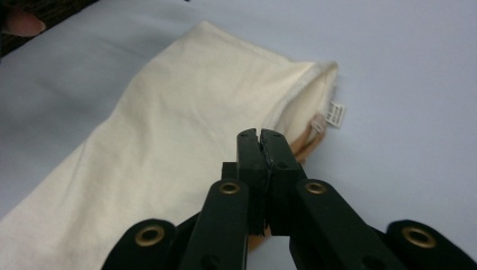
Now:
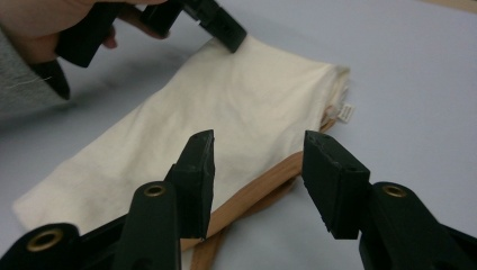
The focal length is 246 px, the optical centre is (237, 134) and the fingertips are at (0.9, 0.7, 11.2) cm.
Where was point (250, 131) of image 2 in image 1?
[221, 151]
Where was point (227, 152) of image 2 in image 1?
[195, 189]
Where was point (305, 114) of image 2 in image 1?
[288, 123]
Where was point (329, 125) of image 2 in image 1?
[317, 140]
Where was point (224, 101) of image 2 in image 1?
[187, 116]
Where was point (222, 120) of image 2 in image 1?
[185, 144]
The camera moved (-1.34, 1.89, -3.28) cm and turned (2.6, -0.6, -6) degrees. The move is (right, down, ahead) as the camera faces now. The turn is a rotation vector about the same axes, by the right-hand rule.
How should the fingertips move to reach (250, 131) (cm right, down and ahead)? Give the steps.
Match in image 1: (221, 151)
Lens distortion: small
Corrected for the turn = (221, 151) rotated by (-2.6, 0.6, 6) degrees = (221, 161)
Shift in y = 161 − 131 = 30 px
Pixels from centre = 161 − 134 = 27 px
Depth = (focal length × move down − pixels from centre × move ahead) / shift = (246 × 1.89 − 27 × (-3.28)) / 30 = (464.94 − (-88.56)) / 30 = 553.5 / 30 = 18.4 cm
Right of the camera = (x − centre x) × depth / focal length = (250 − 237) × 18.4 / 246 = 1.0 cm
Down from the camera = (y − centre y) × depth / focal length = (131 − 134) × 18.4 / 246 = -0.2 cm
From the fingertips = (right, down, depth) − fingertips = (1.0, -0.2, 18.4) − (0.9, 0.7, 11.2) = (0.1, -0.9, 7.2) cm
Between the fingers? no
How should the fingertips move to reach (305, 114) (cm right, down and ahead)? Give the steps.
Match in image 1: (288, 123)
Lens distortion: small
Corrected for the turn = (288, 123) rotated by (-2.6, 0.6, 6) degrees = (291, 140)
Shift in y = 140 − 114 = 26 px
Pixels from centre = 140 − 134 = 6 px
Depth = (focal length × move down − pixels from centre × move ahead) / shift = (246 × 1.89 − 6 × (-3.28)) / 26 = (464.94 − (-19.68)) / 26 = 484.62 / 26 = 18.6 cm
Right of the camera = (x − centre x) × depth / focal length = (305 − 237) × 18.6 / 246 = 5.1 cm
Down from the camera = (y − centre y) × depth / focal length = (114 − 134) × 18.6 / 246 = -1.5 cm
From the fingertips = (right, down, depth) − fingertips = (5.1, -1.5, 18.6) − (0.9, 0.7, 11.2) = (4.2, -2.2, 7.4) cm
Between the fingers? no
